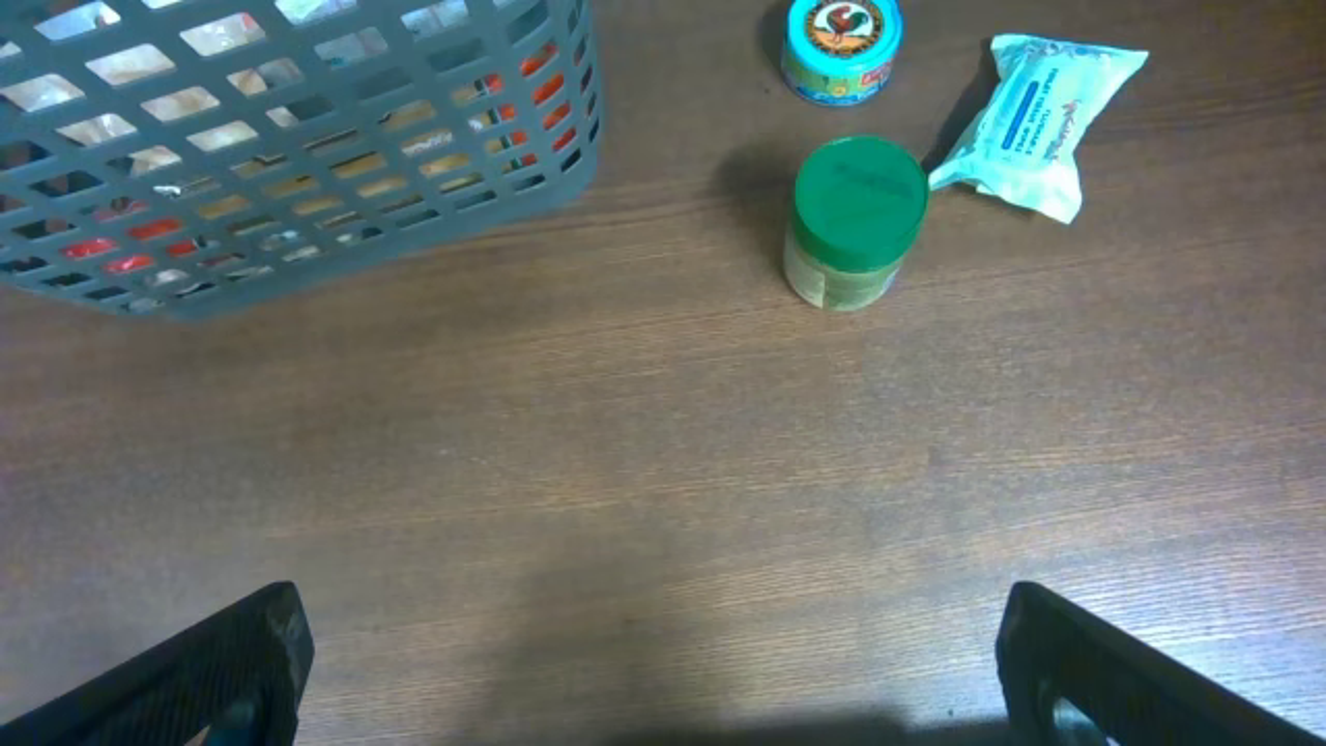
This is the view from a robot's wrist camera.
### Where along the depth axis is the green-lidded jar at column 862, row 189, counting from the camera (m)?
0.337 m.

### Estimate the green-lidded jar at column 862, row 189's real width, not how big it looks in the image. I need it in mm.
61 mm.

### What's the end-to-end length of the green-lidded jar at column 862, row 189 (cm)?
9.7 cm.

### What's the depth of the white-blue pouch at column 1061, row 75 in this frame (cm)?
39.6 cm.

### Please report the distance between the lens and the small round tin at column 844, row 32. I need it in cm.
42.5 cm.

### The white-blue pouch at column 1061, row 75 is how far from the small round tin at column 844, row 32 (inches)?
5.2 in.

